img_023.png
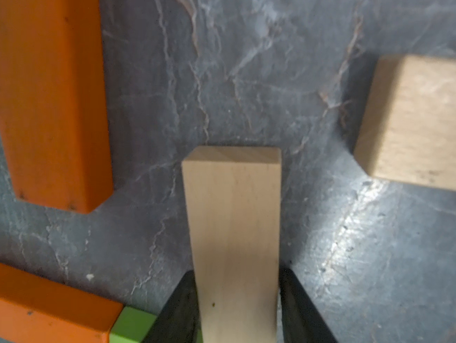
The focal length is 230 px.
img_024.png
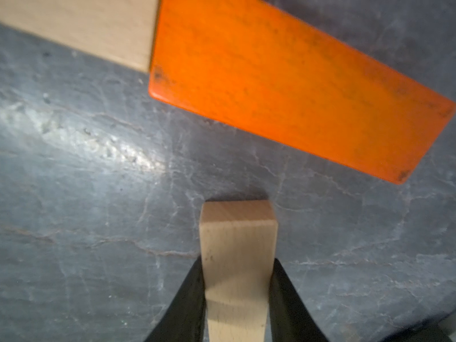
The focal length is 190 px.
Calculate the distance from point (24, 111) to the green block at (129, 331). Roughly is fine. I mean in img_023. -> 10 centimetres
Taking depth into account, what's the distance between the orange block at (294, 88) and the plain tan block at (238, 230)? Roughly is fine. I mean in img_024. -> 5 centimetres
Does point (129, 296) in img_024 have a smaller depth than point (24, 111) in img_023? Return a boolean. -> false
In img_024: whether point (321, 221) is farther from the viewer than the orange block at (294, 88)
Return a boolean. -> true
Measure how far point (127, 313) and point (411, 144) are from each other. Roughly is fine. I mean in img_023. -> 14 centimetres
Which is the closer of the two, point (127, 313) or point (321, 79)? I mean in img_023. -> point (321, 79)
